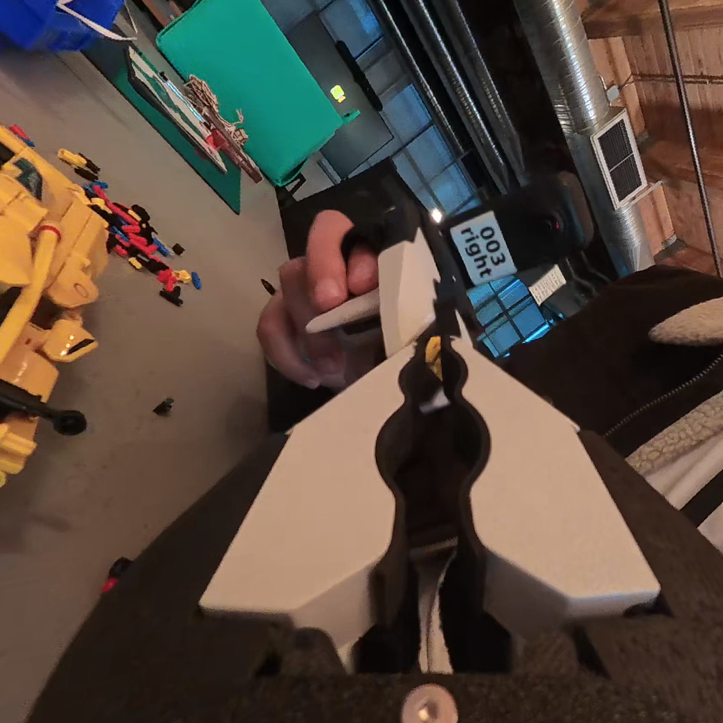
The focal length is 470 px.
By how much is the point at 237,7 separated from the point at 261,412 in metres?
1.219

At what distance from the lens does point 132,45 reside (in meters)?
0.957

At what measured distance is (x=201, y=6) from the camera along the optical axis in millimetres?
1217

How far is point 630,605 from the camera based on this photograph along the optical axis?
5.7 centimetres

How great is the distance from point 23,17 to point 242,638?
48.0 cm

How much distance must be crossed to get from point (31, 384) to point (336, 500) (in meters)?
0.127

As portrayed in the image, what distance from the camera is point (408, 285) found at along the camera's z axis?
0.578 feet

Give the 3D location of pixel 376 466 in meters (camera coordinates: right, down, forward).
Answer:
(0.004, 0.020, 0.086)

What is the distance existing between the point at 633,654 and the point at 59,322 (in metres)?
0.201

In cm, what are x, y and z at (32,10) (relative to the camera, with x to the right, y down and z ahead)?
(-22.1, -24.1, 39.0)

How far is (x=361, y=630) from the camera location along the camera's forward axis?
0.238ft

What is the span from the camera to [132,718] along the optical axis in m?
0.056

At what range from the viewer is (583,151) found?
3683 millimetres

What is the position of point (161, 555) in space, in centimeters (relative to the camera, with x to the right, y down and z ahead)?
(-2.9, 3.0, 7.5)

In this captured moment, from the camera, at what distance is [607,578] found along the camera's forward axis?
6.1cm

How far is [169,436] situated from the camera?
0.267 meters
